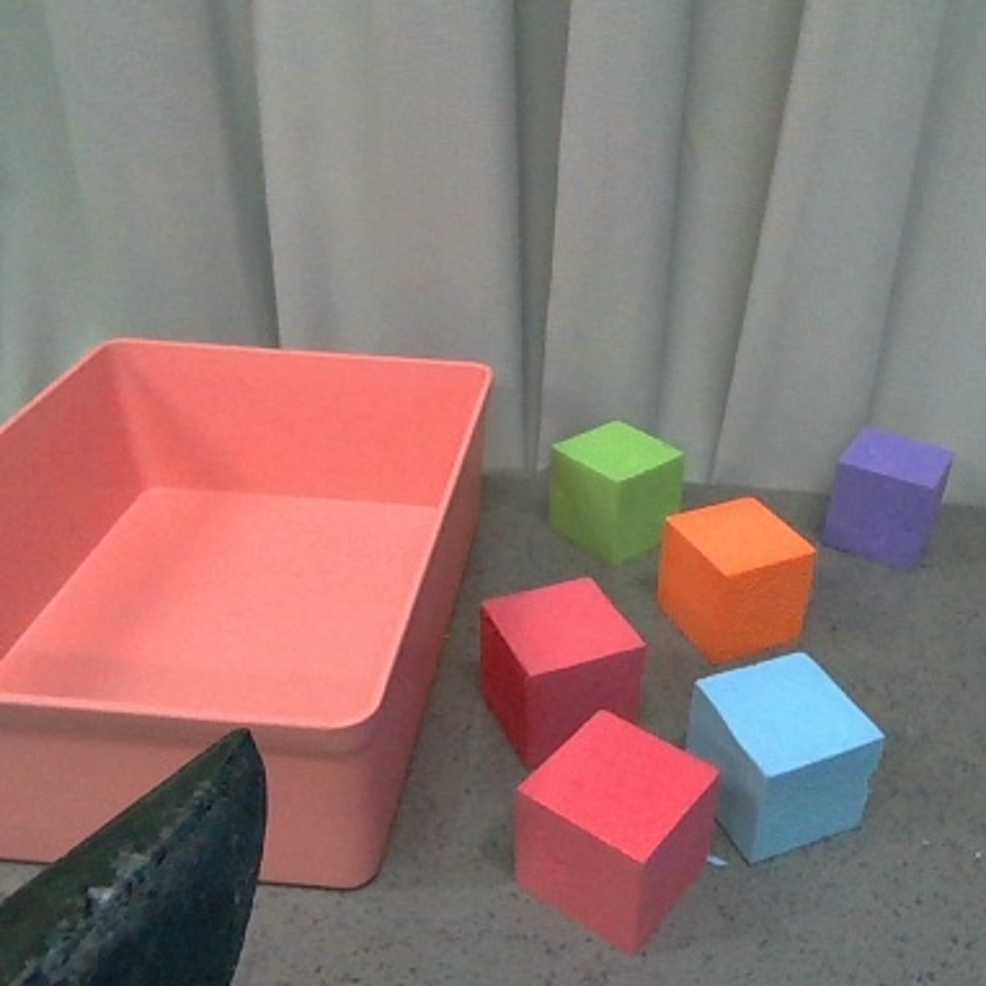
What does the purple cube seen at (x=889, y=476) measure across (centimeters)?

6.5 centimeters

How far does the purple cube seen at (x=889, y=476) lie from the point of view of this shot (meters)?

About 0.632 meters from the camera.

